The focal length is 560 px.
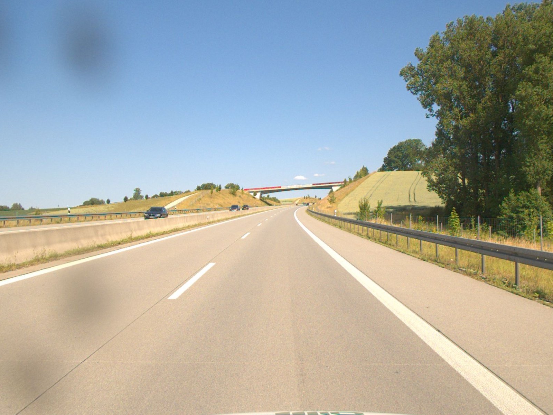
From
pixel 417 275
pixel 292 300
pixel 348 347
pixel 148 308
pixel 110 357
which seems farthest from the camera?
pixel 417 275

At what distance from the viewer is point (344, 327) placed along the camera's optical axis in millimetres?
7178

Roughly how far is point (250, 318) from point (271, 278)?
440 cm

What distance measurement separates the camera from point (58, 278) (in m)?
11.8

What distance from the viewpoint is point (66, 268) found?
537 inches

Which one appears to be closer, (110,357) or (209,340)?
(110,357)

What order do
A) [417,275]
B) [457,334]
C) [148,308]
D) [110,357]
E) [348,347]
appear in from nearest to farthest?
[110,357] < [348,347] < [457,334] < [148,308] < [417,275]

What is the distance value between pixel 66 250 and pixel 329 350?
12999mm

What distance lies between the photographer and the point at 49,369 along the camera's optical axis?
530cm

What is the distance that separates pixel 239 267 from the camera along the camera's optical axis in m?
14.4

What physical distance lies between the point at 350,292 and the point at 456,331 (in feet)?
11.0

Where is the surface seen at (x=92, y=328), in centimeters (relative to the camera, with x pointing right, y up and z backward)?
(-231, -144, -706)

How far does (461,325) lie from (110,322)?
15.2 feet

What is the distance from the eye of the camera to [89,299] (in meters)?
9.31

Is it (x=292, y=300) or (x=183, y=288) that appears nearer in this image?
(x=292, y=300)

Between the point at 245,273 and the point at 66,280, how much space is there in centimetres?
384

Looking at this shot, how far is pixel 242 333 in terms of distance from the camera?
691cm

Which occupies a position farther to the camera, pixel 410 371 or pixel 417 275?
pixel 417 275

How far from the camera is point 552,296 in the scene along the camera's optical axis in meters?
10.1

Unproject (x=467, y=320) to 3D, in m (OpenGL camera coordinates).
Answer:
(2.64, -1.49, -7.67)

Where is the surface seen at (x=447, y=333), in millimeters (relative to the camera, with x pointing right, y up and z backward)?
(2119, -1488, -6862)

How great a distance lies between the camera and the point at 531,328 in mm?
7184

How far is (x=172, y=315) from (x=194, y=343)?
1622mm
